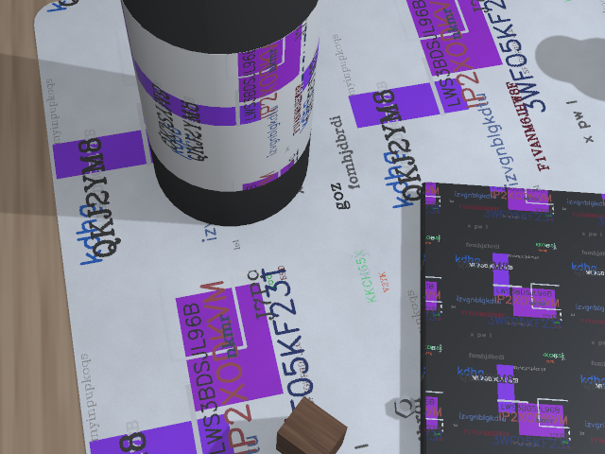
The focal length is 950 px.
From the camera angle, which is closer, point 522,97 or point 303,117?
point 303,117

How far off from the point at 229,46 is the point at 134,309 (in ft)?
0.576

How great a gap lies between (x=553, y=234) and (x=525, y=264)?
25mm

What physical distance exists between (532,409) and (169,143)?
0.221 m

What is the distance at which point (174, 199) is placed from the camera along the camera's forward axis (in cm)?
51.9

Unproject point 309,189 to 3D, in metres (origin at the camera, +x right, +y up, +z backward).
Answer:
(0.004, 0.021, -0.535)

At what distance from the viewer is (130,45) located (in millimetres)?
424

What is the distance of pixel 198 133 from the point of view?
17.34 inches

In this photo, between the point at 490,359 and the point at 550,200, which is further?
the point at 550,200

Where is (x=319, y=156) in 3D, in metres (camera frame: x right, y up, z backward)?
(0.009, 0.040, -0.545)

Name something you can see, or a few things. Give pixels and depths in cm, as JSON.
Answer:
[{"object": "block", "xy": [310, 431], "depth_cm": 44.0}, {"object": "nut", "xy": [409, 402], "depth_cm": 47.9}]

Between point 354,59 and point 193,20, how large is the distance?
22.4cm

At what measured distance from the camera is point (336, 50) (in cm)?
58.0

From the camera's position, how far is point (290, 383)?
0.484 m

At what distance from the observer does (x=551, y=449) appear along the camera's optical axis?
46.2 cm

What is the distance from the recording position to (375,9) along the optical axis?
59.5cm

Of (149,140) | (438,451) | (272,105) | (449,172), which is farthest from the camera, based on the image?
(449,172)

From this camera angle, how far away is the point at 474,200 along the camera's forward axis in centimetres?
52.2
